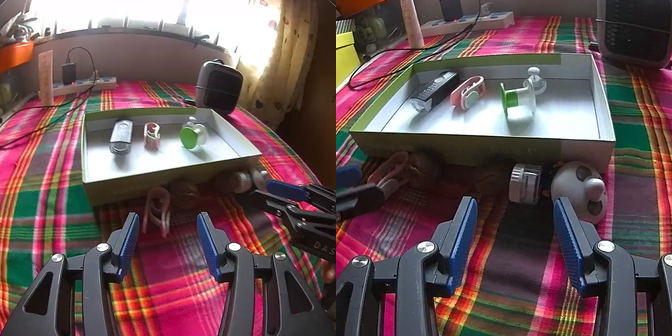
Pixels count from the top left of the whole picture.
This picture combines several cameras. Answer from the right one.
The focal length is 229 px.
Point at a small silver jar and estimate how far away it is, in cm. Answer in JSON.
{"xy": [524, 183], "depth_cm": 14.2}
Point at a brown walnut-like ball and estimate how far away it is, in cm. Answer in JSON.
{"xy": [423, 166], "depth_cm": 16.6}
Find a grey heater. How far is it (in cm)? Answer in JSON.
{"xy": [637, 21], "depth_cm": 23.8}
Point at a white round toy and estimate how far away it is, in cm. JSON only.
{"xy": [578, 190], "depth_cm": 13.5}
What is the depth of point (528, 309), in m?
0.10
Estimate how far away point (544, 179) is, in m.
0.14
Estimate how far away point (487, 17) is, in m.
0.47
